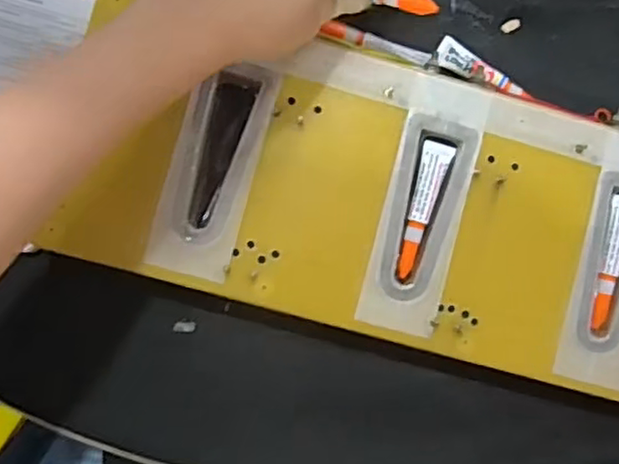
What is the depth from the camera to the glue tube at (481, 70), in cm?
44.1
